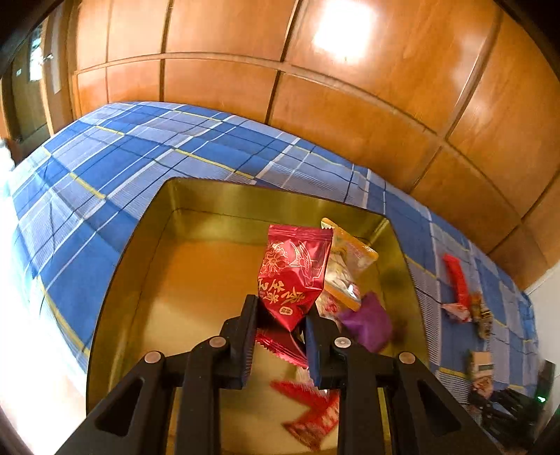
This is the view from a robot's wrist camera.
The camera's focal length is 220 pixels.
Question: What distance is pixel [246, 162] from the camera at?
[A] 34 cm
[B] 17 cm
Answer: A

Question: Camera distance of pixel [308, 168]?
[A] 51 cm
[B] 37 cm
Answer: B

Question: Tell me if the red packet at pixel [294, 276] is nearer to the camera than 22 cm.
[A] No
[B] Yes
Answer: B

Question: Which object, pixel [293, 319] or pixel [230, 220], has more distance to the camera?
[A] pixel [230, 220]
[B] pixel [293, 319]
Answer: A

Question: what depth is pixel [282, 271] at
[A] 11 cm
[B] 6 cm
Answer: A

